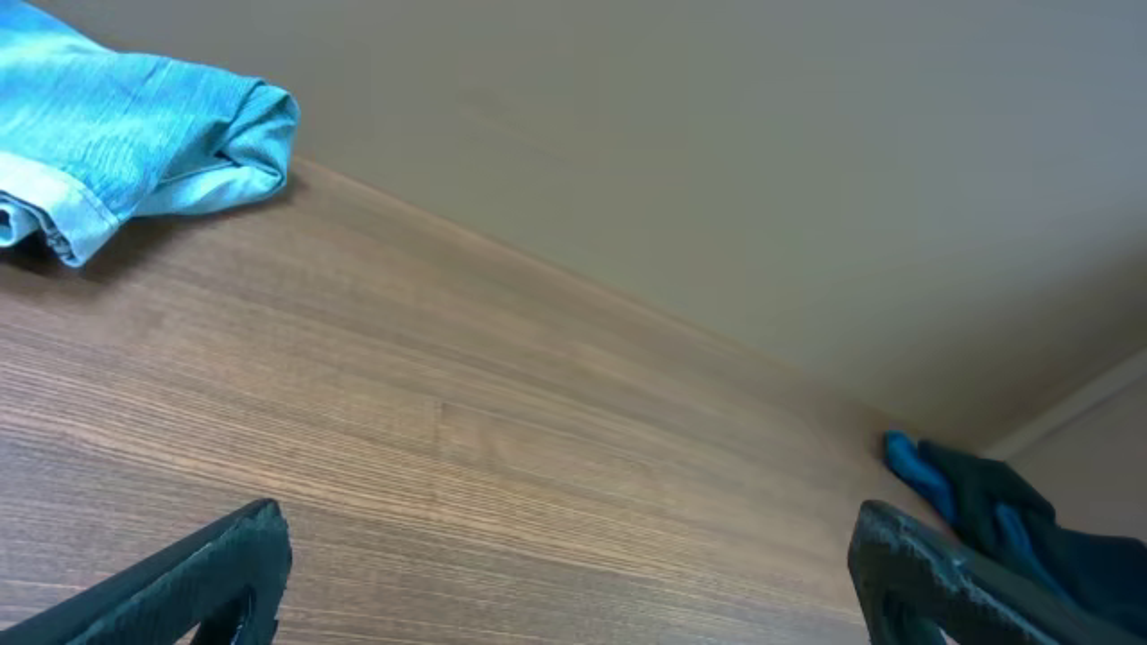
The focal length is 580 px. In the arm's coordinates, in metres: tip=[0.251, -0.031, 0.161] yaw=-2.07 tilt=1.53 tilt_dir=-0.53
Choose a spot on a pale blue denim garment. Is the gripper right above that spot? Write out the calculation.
Pale blue denim garment: at (146, 135)
Where the gripper would land: below the picture
Gap right in the picture ~ -0.227 m
Gap up in the picture ~ 0.294 m
Picture right, in the arm's axes = (cos(yaw), sin(yaw)) = (cos(-2.07), sin(-2.07)) = (-0.479, -0.878)
Picture up, in the arm's axes = (-sin(yaw), cos(yaw)) = (0.878, -0.479)
Move = gap right * picture right + gap up * picture up = -0.227 * (-0.479, -0.878) + 0.294 * (0.878, -0.479) = (0.367, 0.058) m
Target = tip + move = (0.251, -0.031) + (0.367, 0.058) = (0.618, 0.027) m
Distance to move = sqrt(0.367**2 + 0.058**2) = 0.372 m
Lined up (within 0.02 m)? 0.372 >= 0.02, so no
